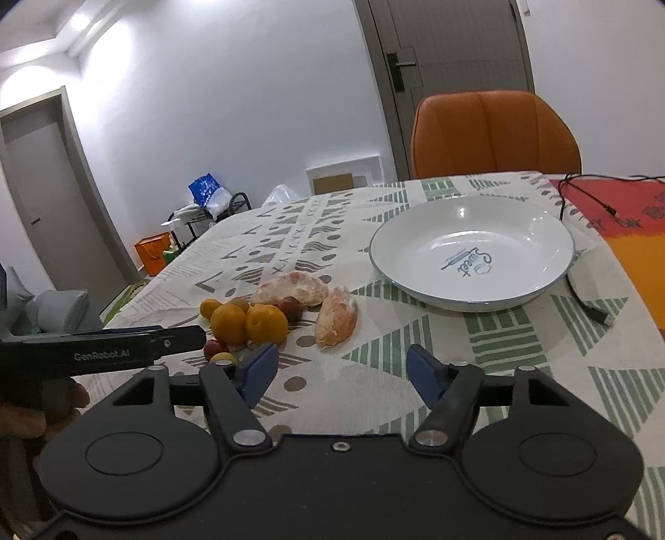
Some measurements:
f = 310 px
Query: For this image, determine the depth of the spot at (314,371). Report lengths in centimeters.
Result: 23.8cm
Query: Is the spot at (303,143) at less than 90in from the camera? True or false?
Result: true
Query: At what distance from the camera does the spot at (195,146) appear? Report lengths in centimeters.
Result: 184.4cm
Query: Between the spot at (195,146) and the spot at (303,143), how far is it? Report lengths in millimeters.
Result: 798mm
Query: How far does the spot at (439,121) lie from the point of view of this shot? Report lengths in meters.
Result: 0.684m
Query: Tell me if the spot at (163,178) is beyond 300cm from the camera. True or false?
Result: false
